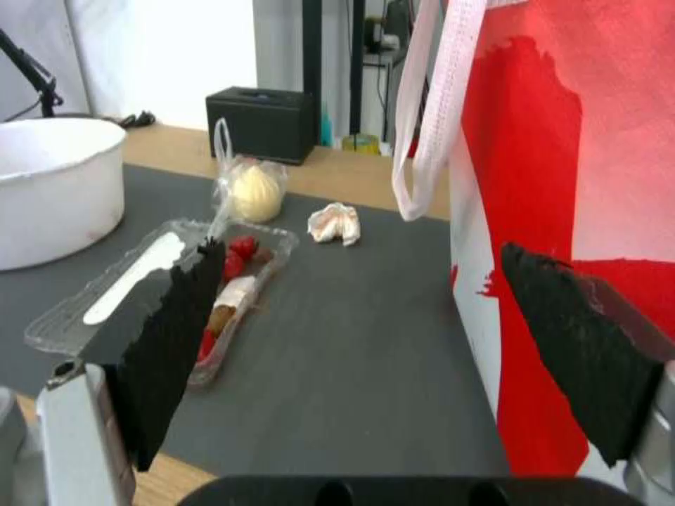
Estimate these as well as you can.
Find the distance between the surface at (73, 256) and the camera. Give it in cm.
Approx. 43.8 cm.
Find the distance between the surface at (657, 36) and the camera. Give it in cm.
Approx. 12.4 cm.
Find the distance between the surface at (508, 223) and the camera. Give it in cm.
Approx. 18.9 cm.
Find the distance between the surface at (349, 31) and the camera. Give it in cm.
Approx. 136.6 cm.
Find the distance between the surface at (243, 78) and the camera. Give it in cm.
Approx. 82.9 cm.
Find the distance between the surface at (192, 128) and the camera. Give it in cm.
Approx. 91.6 cm.
